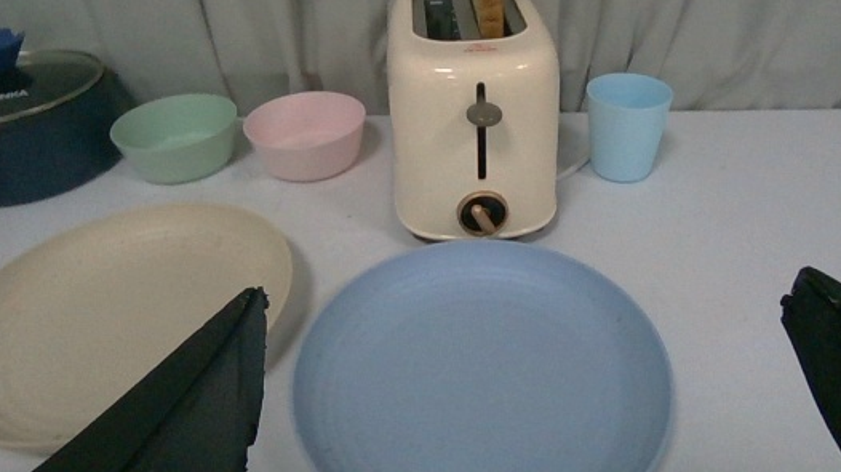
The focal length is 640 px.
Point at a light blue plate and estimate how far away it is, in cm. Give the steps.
Position in the image: (482, 381)
Edges: (294, 383), (670, 383)
Size in pixels = 670 − 294 = 376 px
Real size ≈ 22.2 cm
Distance from the camera = focal length × real size ÷ size in pixels = 640 × 22.2 ÷ 376 = 37.8 cm
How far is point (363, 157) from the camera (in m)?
0.65
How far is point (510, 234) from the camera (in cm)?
50.7
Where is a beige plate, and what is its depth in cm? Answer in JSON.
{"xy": [66, 328], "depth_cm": 44.6}
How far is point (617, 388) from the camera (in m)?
0.39
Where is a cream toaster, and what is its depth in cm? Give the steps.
Position in the image: (474, 100)
Edges: (391, 113), (559, 104)
Size in pixels = √((559 − 391)² + (113 − 104)²) = 168 px
Real size ≈ 12.5 cm
Distance from the camera = focal length × real size ÷ size in pixels = 640 × 12.5 ÷ 168 = 47.6 cm
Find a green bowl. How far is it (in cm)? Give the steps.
Position in the image: (183, 152)
Edges: (111, 139), (234, 139)
Size in pixels = 234 − 111 = 123 px
Real size ≈ 11.3 cm
Distance from the camera = focal length × real size ÷ size in pixels = 640 × 11.3 ÷ 123 = 58.8 cm
